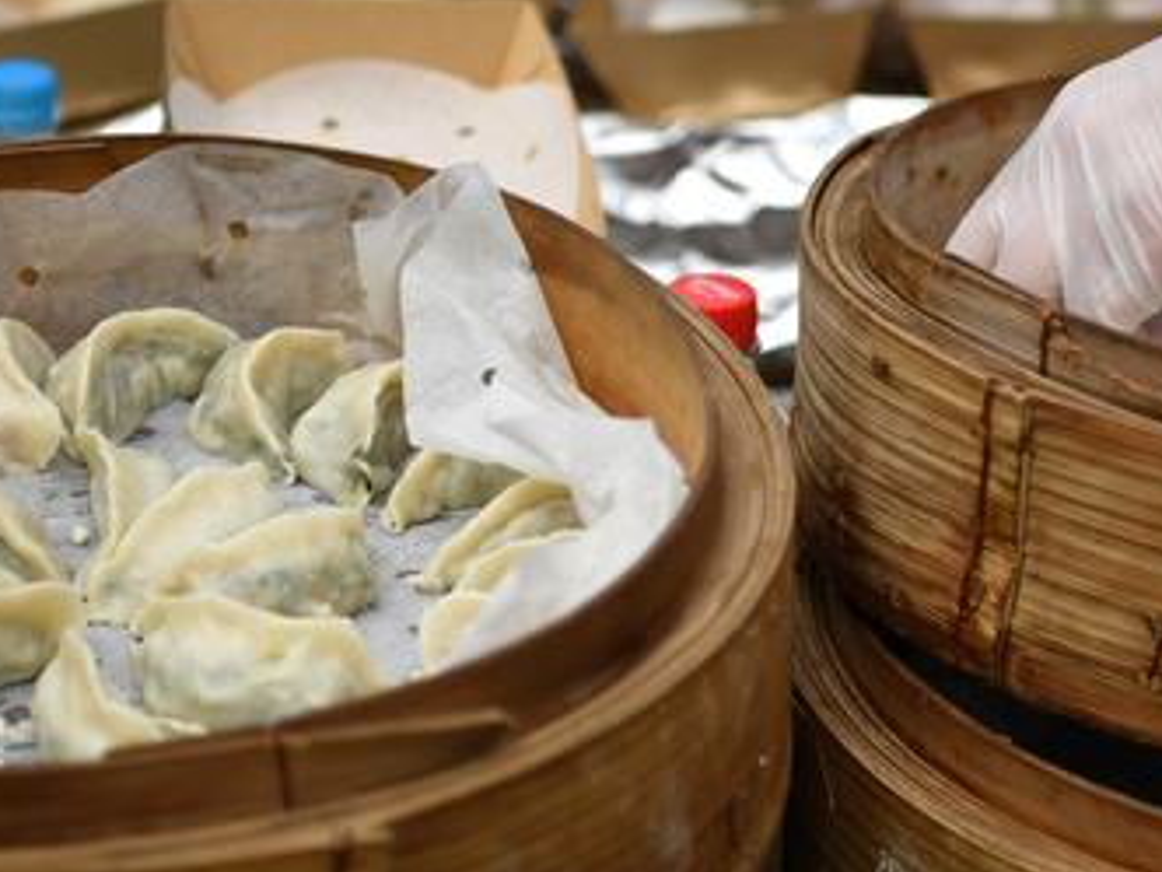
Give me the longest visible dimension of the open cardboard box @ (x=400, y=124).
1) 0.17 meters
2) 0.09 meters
1)

